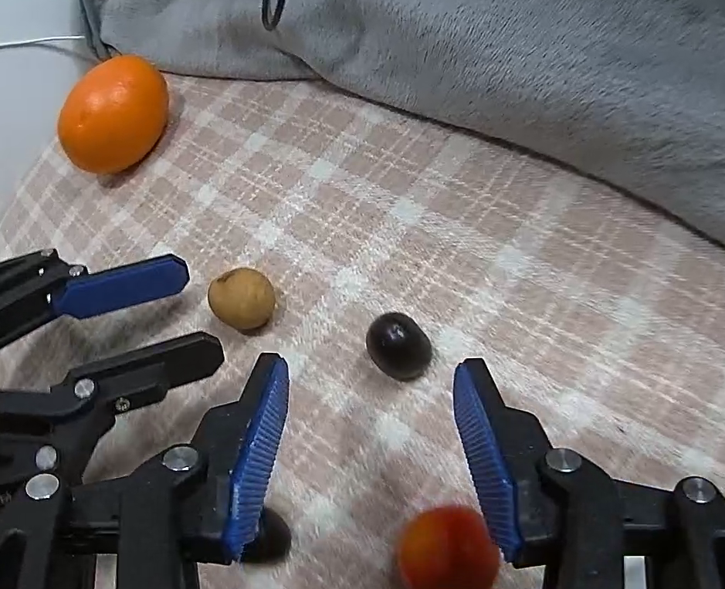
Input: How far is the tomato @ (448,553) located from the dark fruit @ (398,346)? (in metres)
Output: 0.067 m
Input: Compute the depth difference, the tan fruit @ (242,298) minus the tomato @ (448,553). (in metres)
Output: 0.060 m
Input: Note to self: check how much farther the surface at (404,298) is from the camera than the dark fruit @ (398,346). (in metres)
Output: 0.025 m
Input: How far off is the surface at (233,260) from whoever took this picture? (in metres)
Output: 0.209 m
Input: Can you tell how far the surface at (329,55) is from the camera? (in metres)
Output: 0.207 m
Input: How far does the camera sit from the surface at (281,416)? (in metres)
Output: 0.115 m
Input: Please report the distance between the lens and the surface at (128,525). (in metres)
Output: 0.062 m
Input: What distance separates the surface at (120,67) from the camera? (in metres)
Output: 0.224 m
